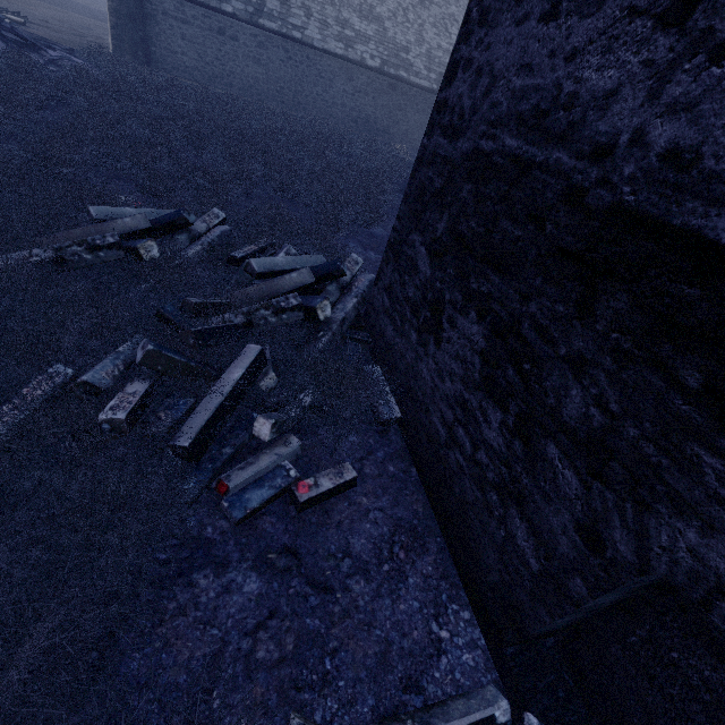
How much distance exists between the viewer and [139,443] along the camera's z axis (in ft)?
7.59

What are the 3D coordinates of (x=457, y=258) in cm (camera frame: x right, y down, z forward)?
(72, -79, 275)

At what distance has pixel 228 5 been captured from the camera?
15.8m

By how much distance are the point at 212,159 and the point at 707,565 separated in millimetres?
9782

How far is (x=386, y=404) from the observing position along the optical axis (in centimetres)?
326

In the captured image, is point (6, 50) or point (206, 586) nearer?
point (206, 586)

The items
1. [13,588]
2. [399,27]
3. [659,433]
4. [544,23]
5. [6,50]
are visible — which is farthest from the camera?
[399,27]

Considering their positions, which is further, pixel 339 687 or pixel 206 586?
pixel 206 586

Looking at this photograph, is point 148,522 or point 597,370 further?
point 148,522

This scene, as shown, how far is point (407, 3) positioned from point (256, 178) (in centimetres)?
1989

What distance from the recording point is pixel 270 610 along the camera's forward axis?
2139mm

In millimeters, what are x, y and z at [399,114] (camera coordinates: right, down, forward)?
(2017, -13560, 19859)

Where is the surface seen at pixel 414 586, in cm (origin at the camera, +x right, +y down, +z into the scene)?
(35, 153, 247)

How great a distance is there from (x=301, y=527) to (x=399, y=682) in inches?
41.0

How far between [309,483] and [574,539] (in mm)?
1732

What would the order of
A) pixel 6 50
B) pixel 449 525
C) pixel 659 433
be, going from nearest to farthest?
pixel 659 433, pixel 449 525, pixel 6 50

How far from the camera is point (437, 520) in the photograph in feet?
9.47

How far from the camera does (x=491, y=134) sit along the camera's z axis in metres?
2.48

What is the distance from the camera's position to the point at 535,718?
1949 mm

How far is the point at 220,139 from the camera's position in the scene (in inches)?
349

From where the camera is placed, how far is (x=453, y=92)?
9.78 ft

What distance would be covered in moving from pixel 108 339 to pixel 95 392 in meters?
0.73

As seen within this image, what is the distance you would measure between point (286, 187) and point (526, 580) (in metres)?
7.97
